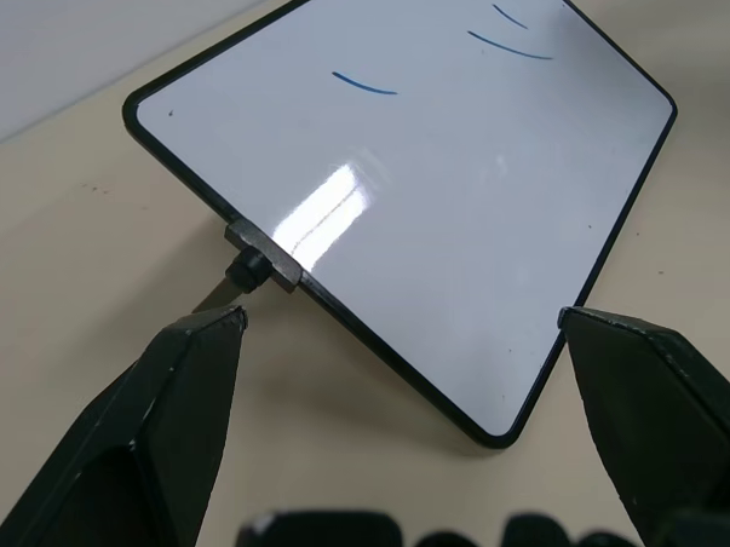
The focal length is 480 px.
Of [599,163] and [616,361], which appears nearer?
[616,361]

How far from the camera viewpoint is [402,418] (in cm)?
20.2

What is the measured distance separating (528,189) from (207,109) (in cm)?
15.4

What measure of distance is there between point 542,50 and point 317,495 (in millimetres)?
279

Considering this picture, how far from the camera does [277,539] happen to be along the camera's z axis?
4.5 centimetres

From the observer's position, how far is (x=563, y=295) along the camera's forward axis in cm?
22.1

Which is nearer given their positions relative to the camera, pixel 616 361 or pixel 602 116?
pixel 616 361

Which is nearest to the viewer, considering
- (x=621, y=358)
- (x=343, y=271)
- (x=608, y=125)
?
(x=621, y=358)

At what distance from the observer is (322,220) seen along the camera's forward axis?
190mm

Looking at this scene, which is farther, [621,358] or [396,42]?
[396,42]

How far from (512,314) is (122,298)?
8.63 inches

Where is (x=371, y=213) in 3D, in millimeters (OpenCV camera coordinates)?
(2, -25, 200)

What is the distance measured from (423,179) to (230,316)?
0.465 ft

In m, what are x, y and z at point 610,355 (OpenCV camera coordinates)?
(0.044, 0.015, 0.085)

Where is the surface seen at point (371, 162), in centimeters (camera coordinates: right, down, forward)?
(0.3, -4.8, 20.9)

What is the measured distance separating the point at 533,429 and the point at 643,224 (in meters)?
0.139

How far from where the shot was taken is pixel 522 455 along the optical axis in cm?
18.5

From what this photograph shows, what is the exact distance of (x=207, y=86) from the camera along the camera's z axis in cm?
19.2

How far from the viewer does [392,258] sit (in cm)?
19.6

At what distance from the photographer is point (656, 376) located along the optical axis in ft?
0.234

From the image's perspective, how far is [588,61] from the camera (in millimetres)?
308

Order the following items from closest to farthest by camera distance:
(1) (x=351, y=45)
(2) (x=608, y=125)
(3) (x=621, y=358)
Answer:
(3) (x=621, y=358) < (1) (x=351, y=45) < (2) (x=608, y=125)
